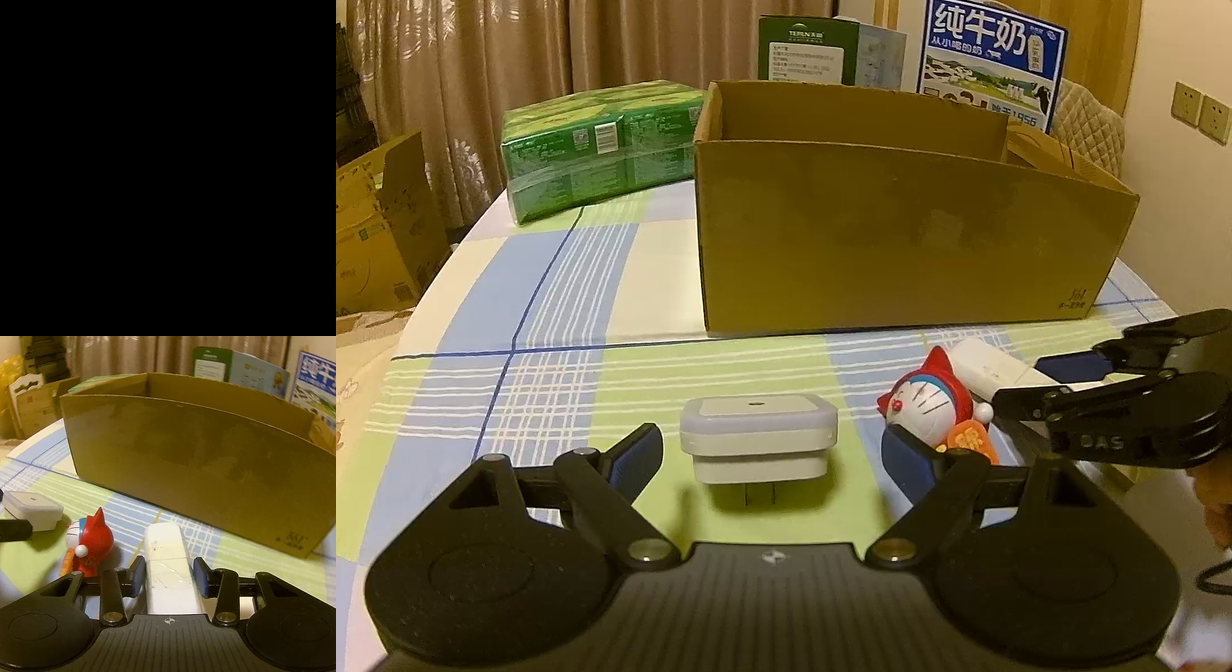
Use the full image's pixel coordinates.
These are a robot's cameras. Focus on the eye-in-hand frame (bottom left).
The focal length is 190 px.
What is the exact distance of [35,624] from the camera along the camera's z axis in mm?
42

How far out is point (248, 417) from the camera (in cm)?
29.7

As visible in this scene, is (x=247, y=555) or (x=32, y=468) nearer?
(x=247, y=555)

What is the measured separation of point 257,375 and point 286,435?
352mm

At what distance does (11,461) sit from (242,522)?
1.489ft

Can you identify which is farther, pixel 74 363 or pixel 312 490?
pixel 74 363

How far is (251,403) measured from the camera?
27.8 centimetres

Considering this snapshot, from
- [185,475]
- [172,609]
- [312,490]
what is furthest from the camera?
[185,475]

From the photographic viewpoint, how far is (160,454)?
7.06 inches

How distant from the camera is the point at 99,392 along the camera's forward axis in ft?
0.775

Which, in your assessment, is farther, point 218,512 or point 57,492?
point 57,492

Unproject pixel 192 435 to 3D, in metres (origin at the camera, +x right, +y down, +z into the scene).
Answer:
(0.020, -0.056, 0.152)

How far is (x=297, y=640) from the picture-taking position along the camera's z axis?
0.036 m

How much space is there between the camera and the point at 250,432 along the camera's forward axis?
128 millimetres

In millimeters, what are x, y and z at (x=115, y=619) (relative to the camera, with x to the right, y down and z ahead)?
(-18, 38, 55)

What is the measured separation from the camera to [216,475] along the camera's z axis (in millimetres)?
168

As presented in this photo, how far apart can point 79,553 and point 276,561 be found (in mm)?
194

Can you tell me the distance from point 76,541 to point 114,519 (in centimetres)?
7.6

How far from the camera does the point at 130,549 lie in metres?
0.189

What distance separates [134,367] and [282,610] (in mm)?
1634

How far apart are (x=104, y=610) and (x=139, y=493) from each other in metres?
0.180

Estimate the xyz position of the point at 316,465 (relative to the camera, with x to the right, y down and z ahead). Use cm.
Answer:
(11.6, -3.2, 11.6)

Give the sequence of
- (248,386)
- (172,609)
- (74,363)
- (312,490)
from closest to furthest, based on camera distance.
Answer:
(172,609), (312,490), (248,386), (74,363)
